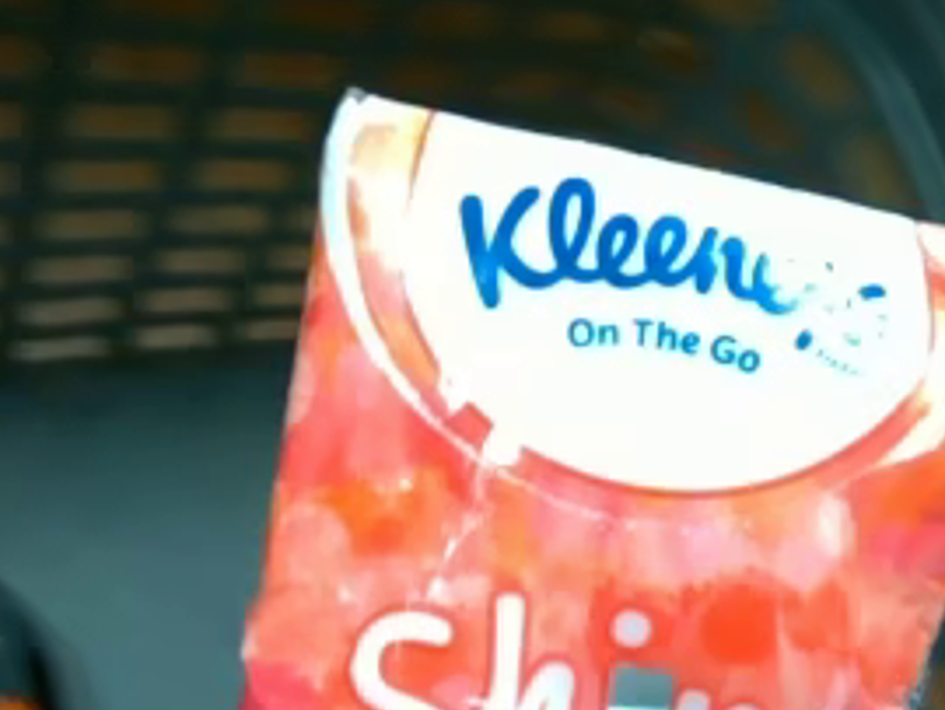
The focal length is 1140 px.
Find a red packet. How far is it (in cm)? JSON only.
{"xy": [645, 403], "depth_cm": 7.7}
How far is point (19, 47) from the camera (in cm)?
24.7
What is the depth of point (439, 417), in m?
0.08
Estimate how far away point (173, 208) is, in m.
0.32
